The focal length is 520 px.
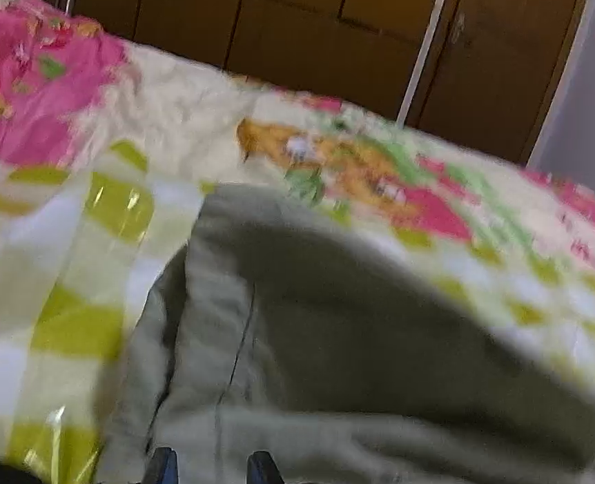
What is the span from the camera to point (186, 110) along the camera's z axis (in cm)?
81.4

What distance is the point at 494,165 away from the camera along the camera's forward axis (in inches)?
50.62

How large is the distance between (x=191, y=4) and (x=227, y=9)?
151mm

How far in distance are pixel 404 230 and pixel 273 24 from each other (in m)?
1.78

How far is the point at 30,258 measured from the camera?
0.927ft

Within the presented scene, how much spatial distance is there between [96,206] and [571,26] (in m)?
3.35

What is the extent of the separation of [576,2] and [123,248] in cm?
339.1

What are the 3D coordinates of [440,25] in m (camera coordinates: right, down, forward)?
(0.836, -1.243, 2.670)

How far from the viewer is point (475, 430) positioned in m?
0.26

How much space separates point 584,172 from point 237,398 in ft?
10.02

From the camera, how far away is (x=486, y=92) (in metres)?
2.88

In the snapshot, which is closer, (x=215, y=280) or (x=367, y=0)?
(x=215, y=280)

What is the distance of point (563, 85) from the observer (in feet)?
9.56

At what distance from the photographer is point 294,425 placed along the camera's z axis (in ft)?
0.79

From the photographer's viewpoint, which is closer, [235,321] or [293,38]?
[235,321]

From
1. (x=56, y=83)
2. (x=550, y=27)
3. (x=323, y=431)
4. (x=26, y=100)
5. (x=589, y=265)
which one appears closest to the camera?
(x=323, y=431)

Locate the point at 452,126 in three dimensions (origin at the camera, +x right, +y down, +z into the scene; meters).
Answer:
(0.931, -0.713, 2.941)

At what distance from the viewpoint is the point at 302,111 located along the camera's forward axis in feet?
3.45

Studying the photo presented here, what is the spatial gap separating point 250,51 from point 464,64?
1348 mm

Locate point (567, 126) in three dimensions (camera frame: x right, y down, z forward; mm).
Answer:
(1720, -800, 2898)

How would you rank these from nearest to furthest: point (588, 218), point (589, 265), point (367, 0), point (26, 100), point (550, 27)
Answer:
point (26, 100) < point (589, 265) < point (588, 218) < point (367, 0) < point (550, 27)

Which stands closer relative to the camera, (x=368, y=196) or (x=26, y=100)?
(x=26, y=100)

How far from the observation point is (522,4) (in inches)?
104.34
